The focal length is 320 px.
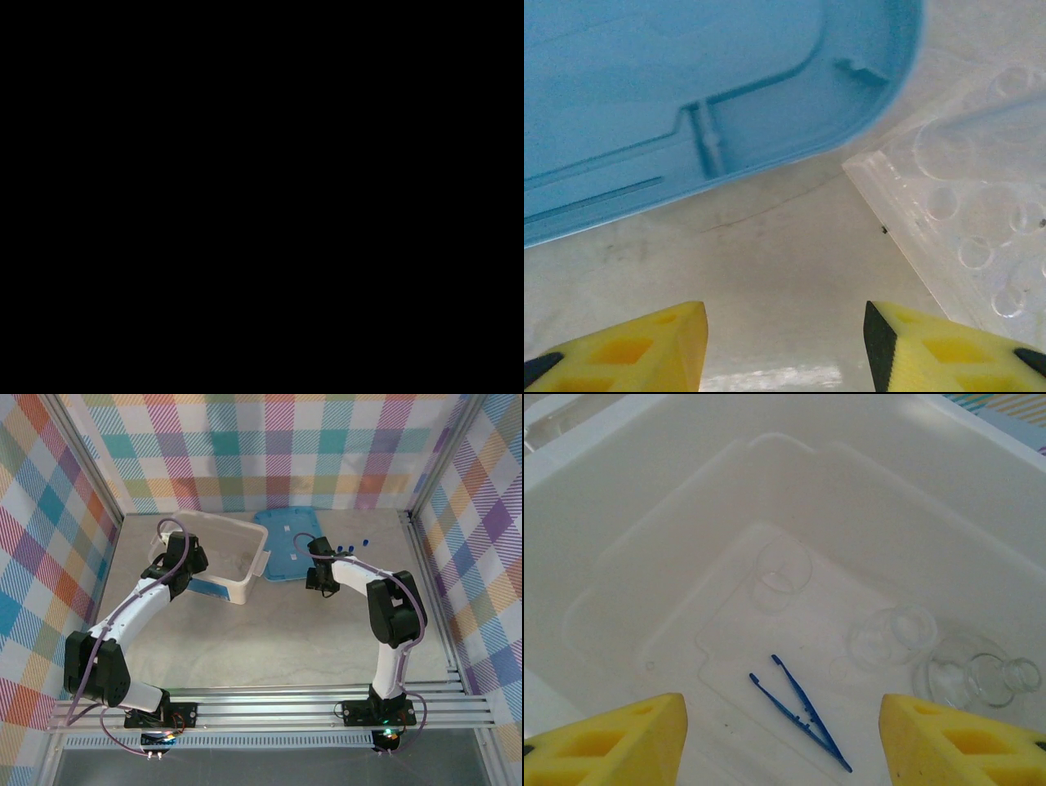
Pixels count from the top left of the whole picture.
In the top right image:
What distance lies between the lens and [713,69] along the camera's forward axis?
0.320 ft

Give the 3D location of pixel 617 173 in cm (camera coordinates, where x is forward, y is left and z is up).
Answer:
(10.1, 5.2, 0.8)

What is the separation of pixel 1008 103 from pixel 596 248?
144 mm

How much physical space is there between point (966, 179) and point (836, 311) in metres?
0.061

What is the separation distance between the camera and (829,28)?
0.315ft

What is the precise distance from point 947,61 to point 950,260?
64 millimetres

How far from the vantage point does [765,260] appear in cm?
10.8

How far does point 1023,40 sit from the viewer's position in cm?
9.8

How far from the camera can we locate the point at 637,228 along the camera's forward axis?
109mm

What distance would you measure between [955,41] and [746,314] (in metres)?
0.112

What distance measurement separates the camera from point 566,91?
10.0 cm

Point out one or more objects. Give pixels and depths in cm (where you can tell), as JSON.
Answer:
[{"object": "clear rack", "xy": [964, 204]}, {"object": "blue lid", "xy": [687, 82], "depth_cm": 9.8}]

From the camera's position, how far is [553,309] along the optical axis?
113mm

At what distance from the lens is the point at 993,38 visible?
0.323 ft

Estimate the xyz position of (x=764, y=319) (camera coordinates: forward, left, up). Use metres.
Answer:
(0.110, 0.006, -0.042)
